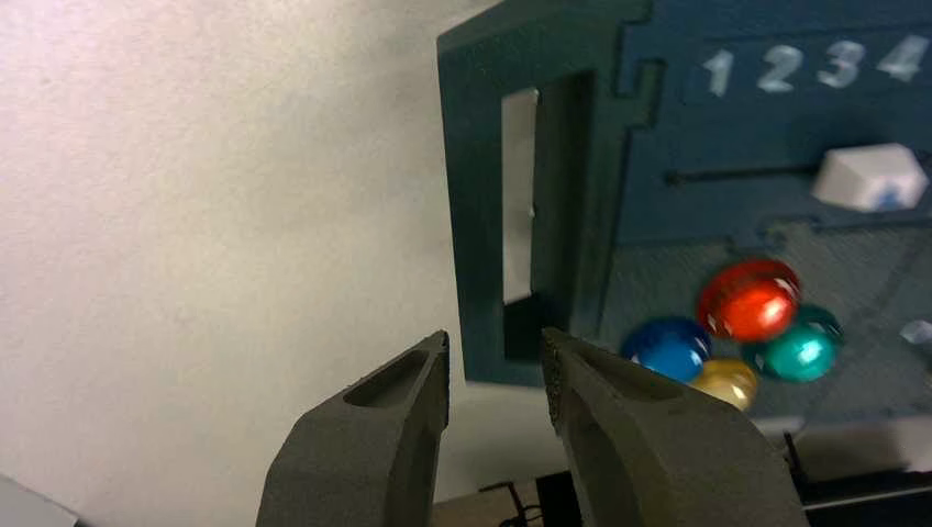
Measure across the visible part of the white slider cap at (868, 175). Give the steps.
Real size ~ 1.8 cm
Edge pixels: (866, 146), (872, 212)
Size in pixels = sqrt((872 - 866)**2 + (212 - 146)**2) = 66 px
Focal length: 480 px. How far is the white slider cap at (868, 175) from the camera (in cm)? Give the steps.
Distance from the camera = focal length * real size / size in pixels = 480 * 1.8 / 66 = 13.1 cm
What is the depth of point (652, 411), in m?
0.083
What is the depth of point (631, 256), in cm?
14.8
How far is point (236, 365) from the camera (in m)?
0.292
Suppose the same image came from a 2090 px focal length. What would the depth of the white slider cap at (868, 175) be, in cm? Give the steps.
Distance from the camera = focal length * real size / size in pixels = 2090 * 1.8 / 66 = 57.0 cm
